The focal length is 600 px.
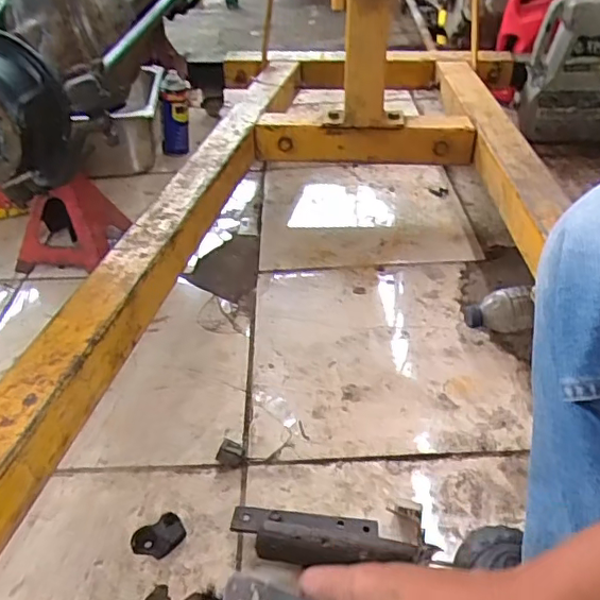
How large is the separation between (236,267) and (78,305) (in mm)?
395

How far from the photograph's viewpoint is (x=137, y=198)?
48.80 inches

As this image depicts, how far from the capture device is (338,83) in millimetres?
1363

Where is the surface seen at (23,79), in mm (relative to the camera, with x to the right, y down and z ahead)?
(-341, -273, 742)

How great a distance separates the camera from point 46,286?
1.010m

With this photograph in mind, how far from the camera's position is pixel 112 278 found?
74.2 cm

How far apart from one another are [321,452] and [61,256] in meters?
0.570

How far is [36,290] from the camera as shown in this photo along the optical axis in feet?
3.222

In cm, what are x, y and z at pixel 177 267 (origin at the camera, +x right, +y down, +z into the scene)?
(-17.0, -4.6, 83.5)

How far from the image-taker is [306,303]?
3.174ft

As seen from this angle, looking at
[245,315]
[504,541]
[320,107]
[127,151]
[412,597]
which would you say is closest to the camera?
[412,597]

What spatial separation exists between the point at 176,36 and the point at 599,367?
1.804 metres

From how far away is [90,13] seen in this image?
3.152 feet

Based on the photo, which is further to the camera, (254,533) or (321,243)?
(321,243)

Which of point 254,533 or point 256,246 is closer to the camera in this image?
point 254,533

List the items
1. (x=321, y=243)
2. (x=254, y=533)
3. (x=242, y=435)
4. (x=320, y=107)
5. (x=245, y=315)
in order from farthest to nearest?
(x=320, y=107) > (x=321, y=243) > (x=245, y=315) > (x=242, y=435) > (x=254, y=533)

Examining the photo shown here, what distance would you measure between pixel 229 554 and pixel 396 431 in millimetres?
255

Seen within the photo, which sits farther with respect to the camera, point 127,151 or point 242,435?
point 127,151

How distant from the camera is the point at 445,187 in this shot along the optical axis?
123.7cm

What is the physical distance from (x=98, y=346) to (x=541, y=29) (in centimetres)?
115.9

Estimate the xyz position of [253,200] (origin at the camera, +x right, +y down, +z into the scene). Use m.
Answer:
(-0.097, -0.207, 1.243)

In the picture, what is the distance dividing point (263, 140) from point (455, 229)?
0.390 m

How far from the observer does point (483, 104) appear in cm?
114.3
